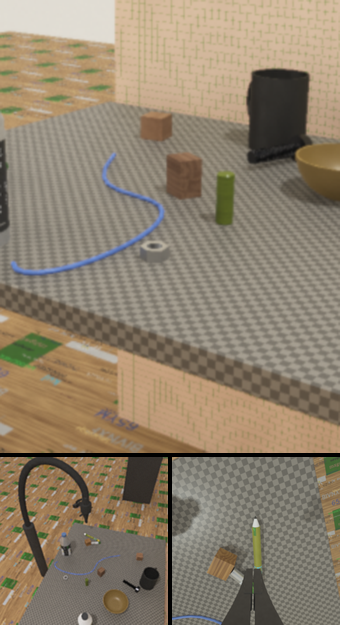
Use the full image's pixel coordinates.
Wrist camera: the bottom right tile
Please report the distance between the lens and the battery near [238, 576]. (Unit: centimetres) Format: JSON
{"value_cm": 25.5}
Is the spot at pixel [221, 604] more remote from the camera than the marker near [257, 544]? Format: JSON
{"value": true}
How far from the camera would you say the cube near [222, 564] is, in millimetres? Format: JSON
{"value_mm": 224}
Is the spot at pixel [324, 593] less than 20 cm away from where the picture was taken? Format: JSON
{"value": false}
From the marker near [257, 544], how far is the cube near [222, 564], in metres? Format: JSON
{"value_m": 0.066}
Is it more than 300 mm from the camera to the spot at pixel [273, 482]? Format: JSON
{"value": false}
